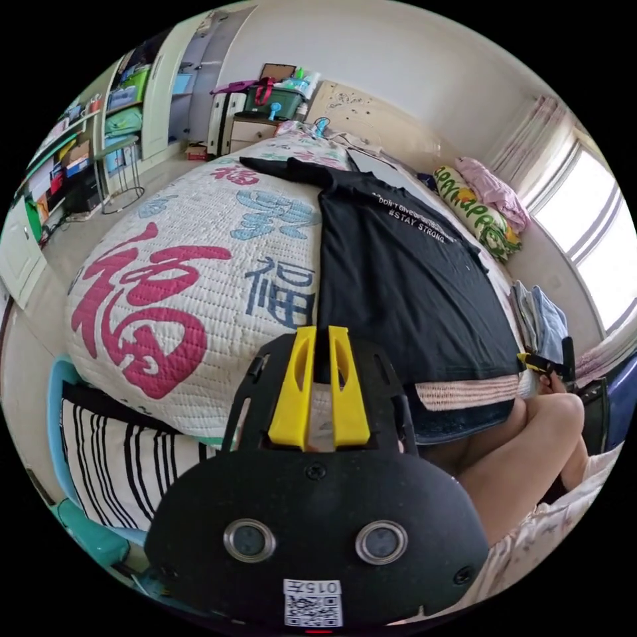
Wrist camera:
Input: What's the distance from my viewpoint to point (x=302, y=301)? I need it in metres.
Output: about 0.205 metres
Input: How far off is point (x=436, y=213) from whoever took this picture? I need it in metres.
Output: about 0.634 metres
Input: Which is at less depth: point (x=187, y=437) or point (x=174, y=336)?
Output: point (x=174, y=336)
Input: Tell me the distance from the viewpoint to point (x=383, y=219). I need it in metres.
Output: about 0.386 metres
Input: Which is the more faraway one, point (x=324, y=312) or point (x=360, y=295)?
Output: point (x=360, y=295)
